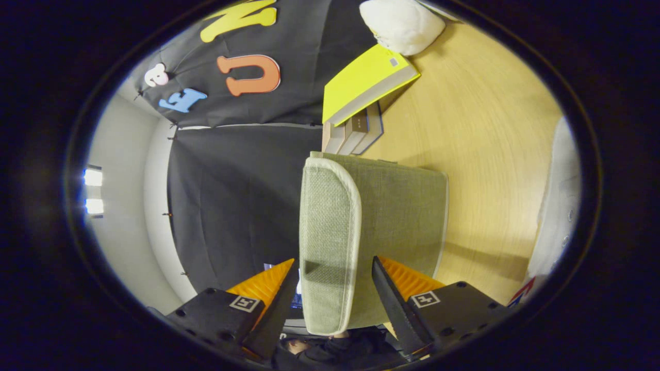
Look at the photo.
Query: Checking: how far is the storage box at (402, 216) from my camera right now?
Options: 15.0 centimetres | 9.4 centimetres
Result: 15.0 centimetres
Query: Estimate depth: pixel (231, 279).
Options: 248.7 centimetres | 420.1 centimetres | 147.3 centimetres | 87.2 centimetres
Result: 87.2 centimetres
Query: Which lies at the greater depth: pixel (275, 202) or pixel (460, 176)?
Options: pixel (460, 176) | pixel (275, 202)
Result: pixel (275, 202)
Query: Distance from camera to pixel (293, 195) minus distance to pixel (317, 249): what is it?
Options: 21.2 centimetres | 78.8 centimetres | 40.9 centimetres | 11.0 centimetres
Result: 78.8 centimetres
